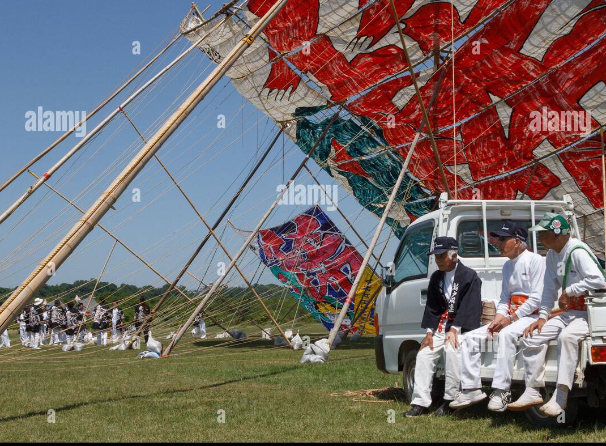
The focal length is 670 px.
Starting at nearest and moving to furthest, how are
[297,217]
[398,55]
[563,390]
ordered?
[563,390] → [398,55] → [297,217]

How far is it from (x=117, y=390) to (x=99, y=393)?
1.25 ft

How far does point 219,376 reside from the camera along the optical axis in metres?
12.7

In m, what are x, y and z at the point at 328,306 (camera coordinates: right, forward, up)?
(0.93, 24.22, -2.99)

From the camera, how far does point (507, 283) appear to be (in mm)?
7433

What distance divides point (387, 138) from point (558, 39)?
5.78m

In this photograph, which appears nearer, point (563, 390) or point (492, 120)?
point (563, 390)

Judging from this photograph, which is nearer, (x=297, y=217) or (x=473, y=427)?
(x=473, y=427)

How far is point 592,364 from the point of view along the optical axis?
5799mm

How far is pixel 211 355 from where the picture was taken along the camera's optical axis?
18.5 meters

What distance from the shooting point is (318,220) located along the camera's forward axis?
939 inches

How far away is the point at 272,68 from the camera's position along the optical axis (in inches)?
768

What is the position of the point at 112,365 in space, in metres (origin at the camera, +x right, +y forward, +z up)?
(-4.46, 15.80, -3.34)

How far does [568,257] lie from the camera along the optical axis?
20.9 feet

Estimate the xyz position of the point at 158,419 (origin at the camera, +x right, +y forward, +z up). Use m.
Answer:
(-1.69, 7.88, -2.29)

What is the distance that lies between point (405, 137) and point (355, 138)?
1612 mm

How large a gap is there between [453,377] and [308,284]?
54.2 ft

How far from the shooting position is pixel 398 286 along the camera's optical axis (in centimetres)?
915

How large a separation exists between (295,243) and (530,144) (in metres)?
8.48

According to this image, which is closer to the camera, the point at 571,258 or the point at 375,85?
the point at 571,258

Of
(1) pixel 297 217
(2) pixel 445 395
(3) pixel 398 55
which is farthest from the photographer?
(1) pixel 297 217

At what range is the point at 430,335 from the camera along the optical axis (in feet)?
25.5
